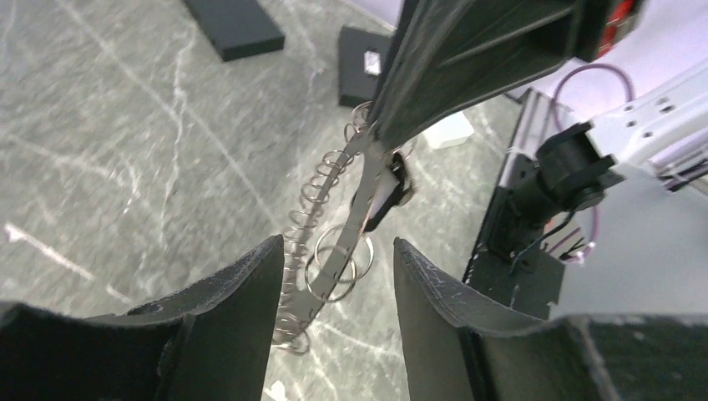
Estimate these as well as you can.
Judging by eye, the point at (377, 347) is 37.7 centimetres from the camera.
The estimated depth of the point at (83, 179) from the camera is 37.9 centimetres.
The distance from the camera to the point at (494, 112) is 62.4 centimetres.
Relative to the camera, the point at (579, 293) is deeper than the point at (606, 139) by 9.3 centimetres.
The camera's distance to the point at (37, 58) comes out to 43.4 centimetres.
The camera's distance to the point at (300, 141) comes out to 48.0 centimetres.
